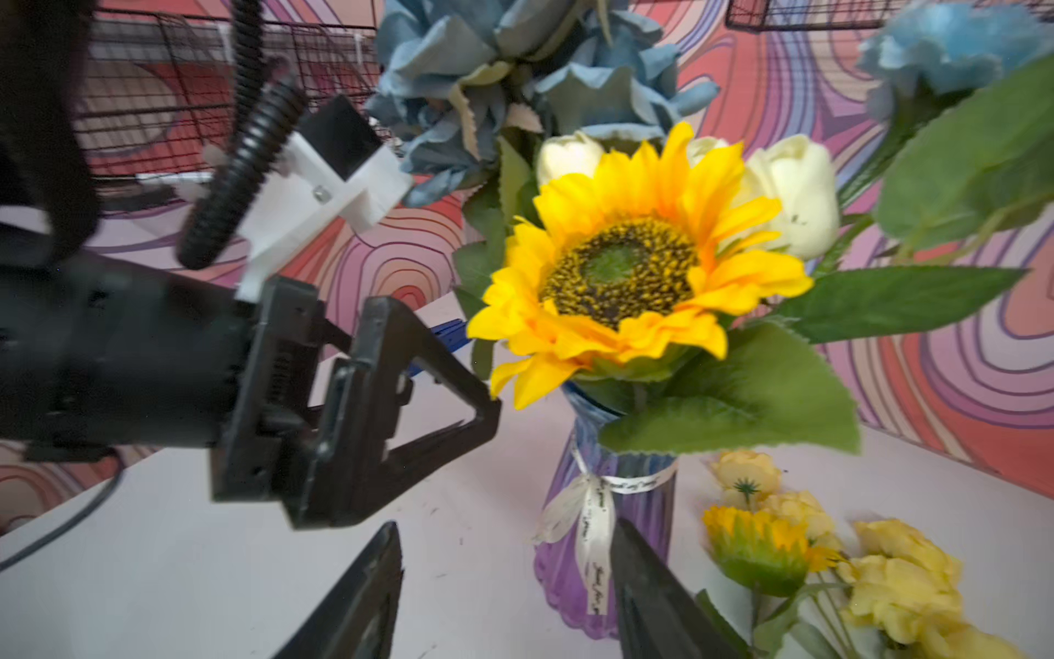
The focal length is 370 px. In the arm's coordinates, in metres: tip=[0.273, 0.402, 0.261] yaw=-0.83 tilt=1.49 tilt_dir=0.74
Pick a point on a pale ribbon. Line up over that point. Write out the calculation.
Pale ribbon: at (593, 541)
Going straight down, the gripper lands: below the picture
Gap right in the picture ≈ 0.042 m
Gap up in the picture ≈ 0.056 m
Picture right, in the arm's axes = (cos(yaw), sin(yaw)) = (cos(-0.83), sin(-0.83)) = (0.675, -0.738)
Picture up, in the arm's axes = (-sin(yaw), cos(yaw)) = (0.738, 0.675)
Move = gap right × picture right + gap up × picture up = 0.042 × (0.675, -0.738) + 0.056 × (0.738, 0.675) = (0.070, 0.007) m
Goal = tip + move = (0.273, 0.402) + (0.070, 0.007) = (0.343, 0.409) m
Distance to move = √(0.070² + 0.007²) = 0.070 m
Lined up before moving (within 0.02 m)? 0.070 ≥ 0.02, so no
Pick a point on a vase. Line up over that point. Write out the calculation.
Vase: at (561, 587)
Going straight down, the gripper lands: below the picture
Gap right in the picture ≈ 0.037 m
Gap up in the picture ≈ 0.082 m
Picture right, in the arm's axes = (cos(yaw), sin(yaw)) = (cos(-0.83), sin(-0.83)) = (0.675, -0.738)
Picture up, in the arm's axes = (-sin(yaw), cos(yaw)) = (0.738, 0.675)
Move = gap right × picture right + gap up × picture up = 0.037 × (0.675, -0.738) + 0.082 × (0.738, 0.675) = (0.085, 0.028) m
Goal = tip + move = (0.273, 0.402) + (0.085, 0.028) = (0.358, 0.430) m
Distance to move = √(0.085² + 0.028²) = 0.089 m
Lined up before moving (within 0.02 m)? 0.089 ≥ 0.02, so no
